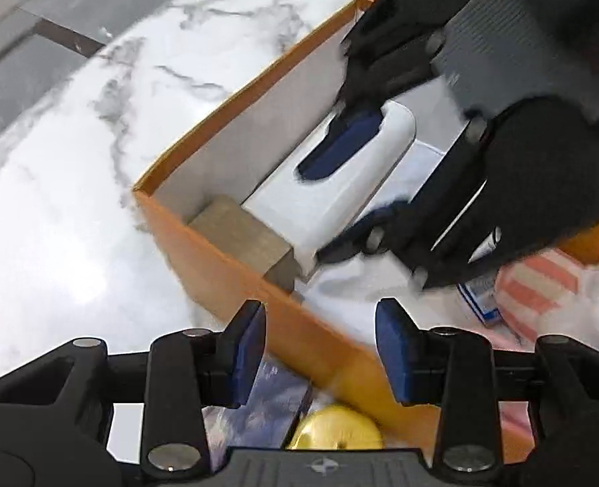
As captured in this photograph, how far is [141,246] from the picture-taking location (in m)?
0.339

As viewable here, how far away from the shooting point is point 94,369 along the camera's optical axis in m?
0.085

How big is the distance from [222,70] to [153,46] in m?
0.090

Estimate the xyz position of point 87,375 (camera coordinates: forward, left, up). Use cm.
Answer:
(8.2, 3.8, -2.4)

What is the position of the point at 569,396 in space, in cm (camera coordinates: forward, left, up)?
(7.3, -4.5, -2.7)

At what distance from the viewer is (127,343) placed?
0.302 meters

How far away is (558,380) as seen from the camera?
7.8 centimetres

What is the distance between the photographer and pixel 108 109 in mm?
414

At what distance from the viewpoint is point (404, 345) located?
4.16 inches

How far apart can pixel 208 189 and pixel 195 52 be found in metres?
0.231

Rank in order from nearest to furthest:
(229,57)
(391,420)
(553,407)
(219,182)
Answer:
(553,407)
(391,420)
(219,182)
(229,57)

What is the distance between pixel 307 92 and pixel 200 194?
0.335ft

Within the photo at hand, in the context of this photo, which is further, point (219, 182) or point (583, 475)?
point (219, 182)

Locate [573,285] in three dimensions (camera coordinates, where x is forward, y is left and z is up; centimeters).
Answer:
(23.8, -14.5, -2.6)

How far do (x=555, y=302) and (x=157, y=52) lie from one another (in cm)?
41.2

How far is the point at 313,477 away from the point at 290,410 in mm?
204

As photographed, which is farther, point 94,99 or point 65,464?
point 94,99

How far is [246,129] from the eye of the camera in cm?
28.3

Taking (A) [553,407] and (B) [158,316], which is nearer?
(A) [553,407]

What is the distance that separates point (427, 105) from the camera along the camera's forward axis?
36.4 centimetres

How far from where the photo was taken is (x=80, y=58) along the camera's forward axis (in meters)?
1.099

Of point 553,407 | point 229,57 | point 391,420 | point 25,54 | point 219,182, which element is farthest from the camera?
point 25,54

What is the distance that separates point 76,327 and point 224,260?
0.522 feet
